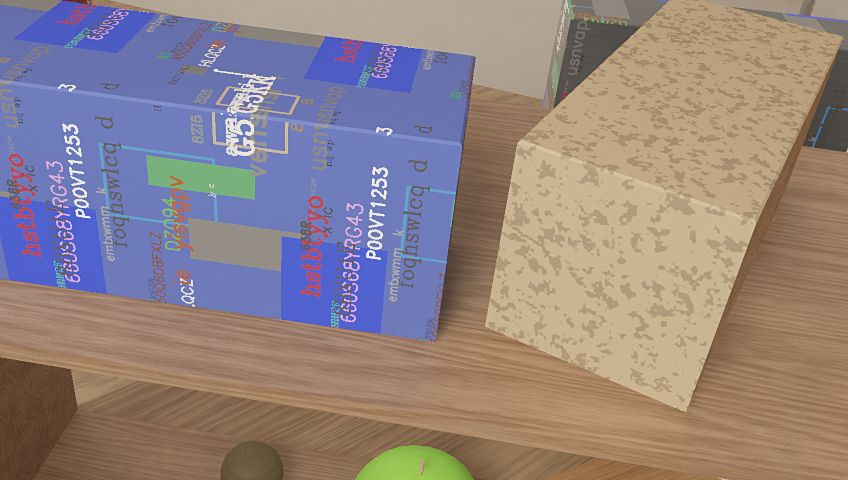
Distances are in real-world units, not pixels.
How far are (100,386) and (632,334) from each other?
160.7cm

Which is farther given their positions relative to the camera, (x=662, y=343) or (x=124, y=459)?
(x=124, y=459)

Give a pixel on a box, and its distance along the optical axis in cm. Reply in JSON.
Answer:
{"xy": [656, 194], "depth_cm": 25.4}

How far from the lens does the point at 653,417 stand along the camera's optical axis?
0.28m

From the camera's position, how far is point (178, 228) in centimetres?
28.6

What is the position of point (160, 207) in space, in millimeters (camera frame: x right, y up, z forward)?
(-83, 10, 282)

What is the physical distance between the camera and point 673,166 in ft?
0.87

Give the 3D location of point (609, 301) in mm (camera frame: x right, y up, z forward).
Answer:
(58, -19, 279)

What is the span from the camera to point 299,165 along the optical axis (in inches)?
10.55

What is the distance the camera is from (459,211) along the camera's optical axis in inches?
14.56

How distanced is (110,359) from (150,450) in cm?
35.7

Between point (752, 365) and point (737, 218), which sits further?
point (752, 365)

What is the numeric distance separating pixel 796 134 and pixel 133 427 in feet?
1.62

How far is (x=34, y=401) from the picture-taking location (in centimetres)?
56.6

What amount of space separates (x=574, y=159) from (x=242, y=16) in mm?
3039

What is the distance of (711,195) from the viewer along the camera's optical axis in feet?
0.83

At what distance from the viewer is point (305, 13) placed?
3044mm

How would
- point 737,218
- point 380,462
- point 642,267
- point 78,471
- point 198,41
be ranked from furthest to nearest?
point 78,471, point 380,462, point 198,41, point 642,267, point 737,218
